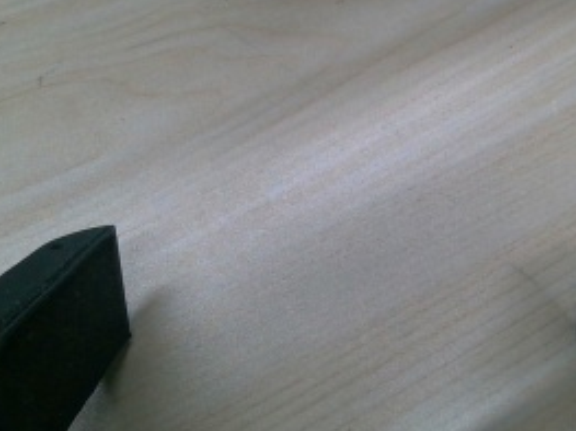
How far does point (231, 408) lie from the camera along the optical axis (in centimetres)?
9.2

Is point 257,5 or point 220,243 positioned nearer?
point 220,243

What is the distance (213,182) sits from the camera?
115mm

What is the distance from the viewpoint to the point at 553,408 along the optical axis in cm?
8.8

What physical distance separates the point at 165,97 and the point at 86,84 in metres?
0.022

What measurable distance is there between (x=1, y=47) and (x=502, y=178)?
141 mm

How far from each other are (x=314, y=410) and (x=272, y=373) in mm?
11

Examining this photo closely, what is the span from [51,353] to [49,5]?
12.1 centimetres

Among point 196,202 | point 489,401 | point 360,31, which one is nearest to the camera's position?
point 489,401

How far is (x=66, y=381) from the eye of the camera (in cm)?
6.7

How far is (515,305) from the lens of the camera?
98mm

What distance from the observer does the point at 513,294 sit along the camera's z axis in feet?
0.325

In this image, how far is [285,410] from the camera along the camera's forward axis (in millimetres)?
91

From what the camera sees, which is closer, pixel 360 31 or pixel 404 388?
pixel 404 388

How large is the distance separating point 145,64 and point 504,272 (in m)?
0.106

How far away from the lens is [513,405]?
0.089 meters

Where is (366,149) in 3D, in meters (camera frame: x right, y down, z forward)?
(0.020, -0.016, 0.117)

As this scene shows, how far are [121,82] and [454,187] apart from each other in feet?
0.299

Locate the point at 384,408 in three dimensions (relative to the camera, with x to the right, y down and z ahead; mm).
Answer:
(19, 37, 90)

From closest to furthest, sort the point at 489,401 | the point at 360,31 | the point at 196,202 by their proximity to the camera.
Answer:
the point at 489,401 < the point at 196,202 < the point at 360,31

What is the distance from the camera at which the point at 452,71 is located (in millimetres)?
127

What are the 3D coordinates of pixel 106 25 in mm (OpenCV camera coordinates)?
(-52, -55, 140)
